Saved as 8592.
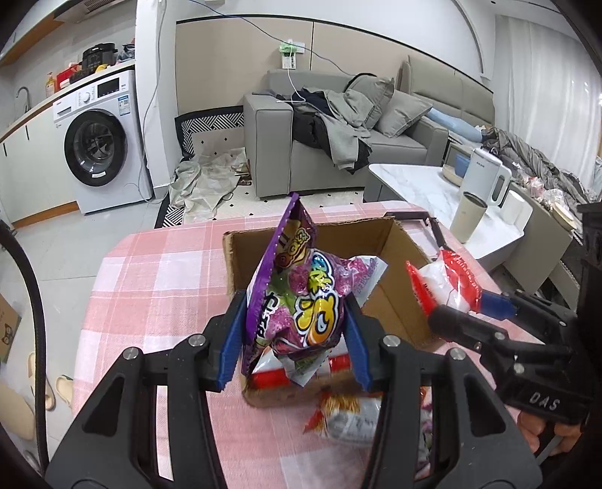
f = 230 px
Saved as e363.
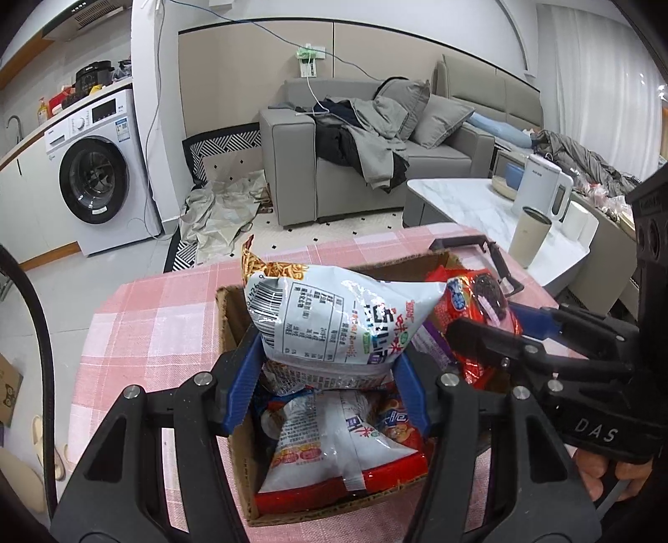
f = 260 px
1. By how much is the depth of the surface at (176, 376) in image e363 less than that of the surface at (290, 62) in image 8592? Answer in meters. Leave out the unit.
1.5
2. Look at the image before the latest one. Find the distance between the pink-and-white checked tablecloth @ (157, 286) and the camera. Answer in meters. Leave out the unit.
0.4
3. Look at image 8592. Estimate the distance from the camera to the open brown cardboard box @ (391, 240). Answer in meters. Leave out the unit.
0.3
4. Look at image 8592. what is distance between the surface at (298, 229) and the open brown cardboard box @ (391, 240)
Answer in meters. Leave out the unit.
0.3
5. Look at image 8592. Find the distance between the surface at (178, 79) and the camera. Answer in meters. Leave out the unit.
1.5
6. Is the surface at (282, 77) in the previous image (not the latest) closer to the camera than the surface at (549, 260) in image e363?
No.
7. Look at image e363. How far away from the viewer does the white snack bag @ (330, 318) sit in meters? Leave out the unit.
0.1
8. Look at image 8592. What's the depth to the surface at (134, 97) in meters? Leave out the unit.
1.1
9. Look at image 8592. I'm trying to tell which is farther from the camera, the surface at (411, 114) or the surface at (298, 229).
surface at (411, 114)
